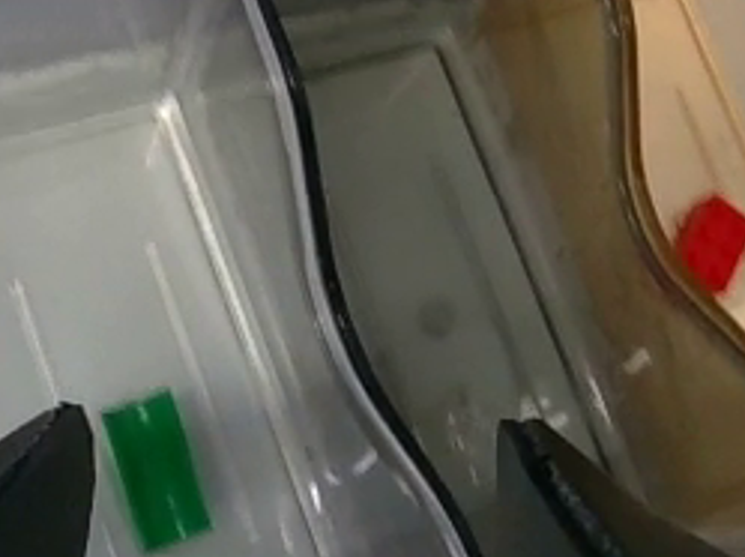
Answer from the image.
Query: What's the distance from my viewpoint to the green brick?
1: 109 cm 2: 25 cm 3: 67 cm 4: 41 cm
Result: 2
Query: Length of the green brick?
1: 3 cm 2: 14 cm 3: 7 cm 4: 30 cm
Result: 1
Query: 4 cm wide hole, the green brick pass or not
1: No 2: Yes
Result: 2
